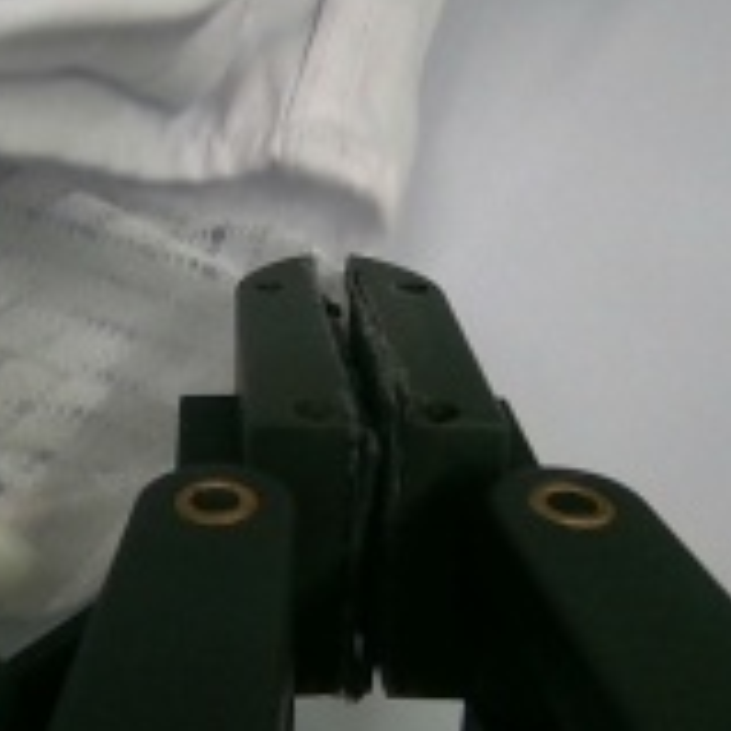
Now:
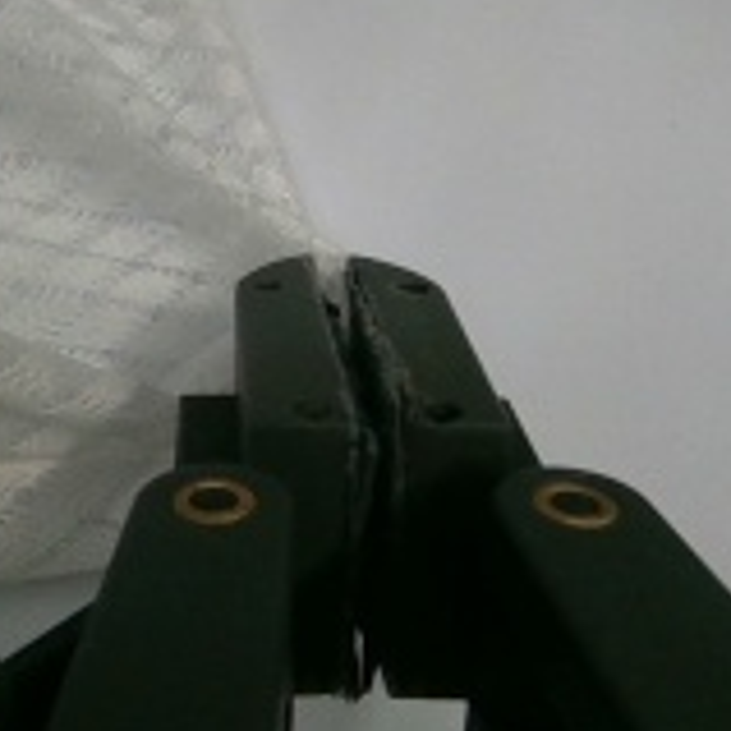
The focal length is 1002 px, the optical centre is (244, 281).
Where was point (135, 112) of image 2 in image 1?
hidden
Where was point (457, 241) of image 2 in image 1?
[703, 496]
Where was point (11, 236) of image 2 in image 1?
hidden
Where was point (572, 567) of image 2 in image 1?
on the gripper
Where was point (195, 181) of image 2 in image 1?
hidden
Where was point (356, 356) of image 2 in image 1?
on the gripper
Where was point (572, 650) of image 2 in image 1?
on the gripper
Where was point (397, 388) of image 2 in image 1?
on the gripper
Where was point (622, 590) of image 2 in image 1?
on the gripper
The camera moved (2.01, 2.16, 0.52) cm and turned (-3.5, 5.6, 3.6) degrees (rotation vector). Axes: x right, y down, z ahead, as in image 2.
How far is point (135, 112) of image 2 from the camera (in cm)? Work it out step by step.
Same point in image 1: hidden, so can't triangulate
Estimated depth ≈ 11.4 cm
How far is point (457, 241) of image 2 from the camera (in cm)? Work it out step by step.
Same point in image 1: (703, 496)
Lens distortion: small
With the camera's turn undone = (703, 496) rotated by (3.5, -5.6, -3.6) degrees = (595, 401)
Parallax in y = 401 - 241 = 160 px
Pixels from centre = 401 - 281 = 120 px
Depth = (focal length · move down - pixels from centre · move ahead) / parallax = (1002 · 2.16 - 120 · 0.52) / 160 = (2164.32 - 62.4) / 160 = 2101.92 / 160 = 13.1 cm
